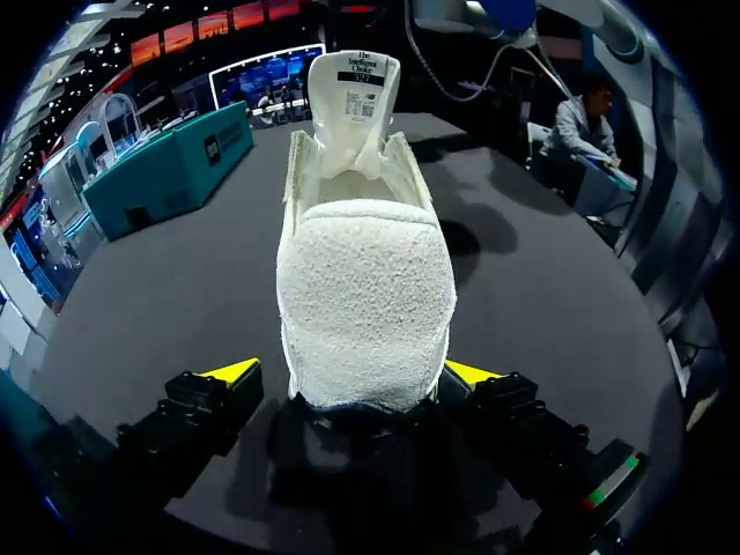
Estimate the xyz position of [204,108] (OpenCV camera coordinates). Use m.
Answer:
(-3.582, -3.825, 3.673)

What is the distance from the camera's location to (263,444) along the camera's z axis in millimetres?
117

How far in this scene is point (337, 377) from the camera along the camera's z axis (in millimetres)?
81

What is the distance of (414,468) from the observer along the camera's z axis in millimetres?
105

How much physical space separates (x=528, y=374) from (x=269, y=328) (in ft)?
0.64

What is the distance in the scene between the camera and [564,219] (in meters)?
0.26

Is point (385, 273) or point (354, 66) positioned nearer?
point (385, 273)

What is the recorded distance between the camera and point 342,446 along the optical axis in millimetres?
118

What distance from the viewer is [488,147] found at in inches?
18.51

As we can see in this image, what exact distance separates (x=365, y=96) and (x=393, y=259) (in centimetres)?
14.7

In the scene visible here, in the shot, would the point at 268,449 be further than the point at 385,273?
Yes

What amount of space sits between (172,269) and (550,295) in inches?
16.14

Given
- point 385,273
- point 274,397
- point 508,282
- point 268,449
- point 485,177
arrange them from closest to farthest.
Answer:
point 385,273, point 268,449, point 274,397, point 508,282, point 485,177

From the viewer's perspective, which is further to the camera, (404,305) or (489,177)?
(489,177)

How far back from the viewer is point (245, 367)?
0.296ft

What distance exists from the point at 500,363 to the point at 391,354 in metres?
0.12

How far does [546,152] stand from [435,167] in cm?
140.3

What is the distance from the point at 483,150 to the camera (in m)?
0.45

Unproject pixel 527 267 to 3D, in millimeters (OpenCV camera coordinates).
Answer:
(165, -9, 204)

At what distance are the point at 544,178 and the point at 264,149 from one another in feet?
5.14

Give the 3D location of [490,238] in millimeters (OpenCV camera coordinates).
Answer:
(138, -41, 235)

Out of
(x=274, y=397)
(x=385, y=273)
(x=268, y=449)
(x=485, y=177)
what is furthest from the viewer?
(x=485, y=177)

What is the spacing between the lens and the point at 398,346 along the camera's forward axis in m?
0.08
